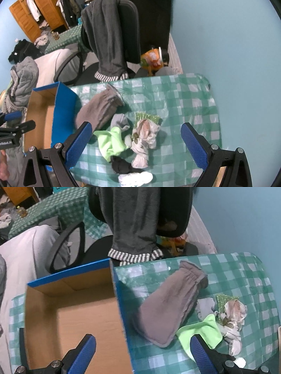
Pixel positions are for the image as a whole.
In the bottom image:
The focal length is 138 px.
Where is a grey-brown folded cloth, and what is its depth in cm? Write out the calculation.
Pixel: (170, 308)
Endpoints: (155, 290), (188, 314)
Size in pixels = sqrt((188 - 155)^2 + (314 - 290)^2) = 41 px
Actual size: about 9.5 cm
Distance from the camera = focal length * actual size / size in pixels = 138 * 9.5 / 41 = 32.0 cm
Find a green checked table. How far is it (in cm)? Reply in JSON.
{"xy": [239, 277], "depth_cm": 35.7}
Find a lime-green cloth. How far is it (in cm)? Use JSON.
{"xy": [203, 331], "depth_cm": 29.1}
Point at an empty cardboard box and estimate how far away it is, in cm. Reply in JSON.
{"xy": [80, 326], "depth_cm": 32.3}
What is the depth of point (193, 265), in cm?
29.8
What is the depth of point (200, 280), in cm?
28.6
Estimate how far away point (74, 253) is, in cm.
120.9
